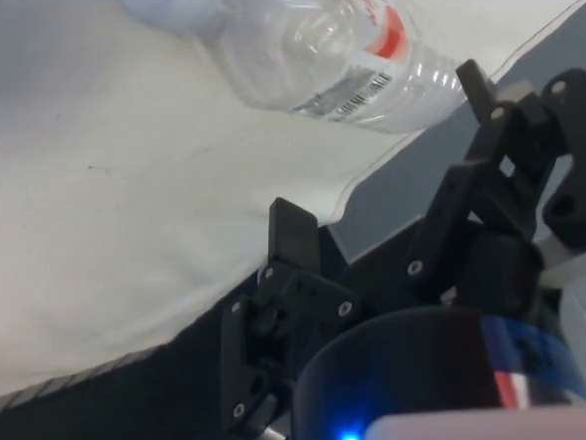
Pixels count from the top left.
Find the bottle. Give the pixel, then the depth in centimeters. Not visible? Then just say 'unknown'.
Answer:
323,48, 22.6 cm
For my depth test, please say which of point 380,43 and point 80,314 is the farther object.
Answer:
That's point 80,314.
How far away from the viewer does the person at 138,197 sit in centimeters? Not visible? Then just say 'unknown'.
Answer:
unknown
